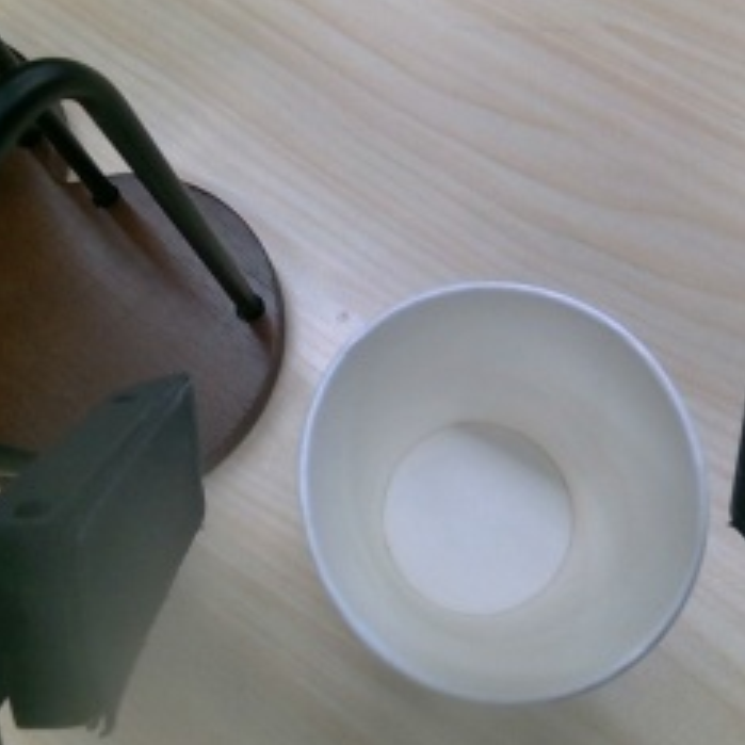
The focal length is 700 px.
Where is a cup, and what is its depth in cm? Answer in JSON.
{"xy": [503, 484], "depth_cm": 19.7}
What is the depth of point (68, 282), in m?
0.21
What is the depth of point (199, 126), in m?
0.24
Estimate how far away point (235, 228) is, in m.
0.21
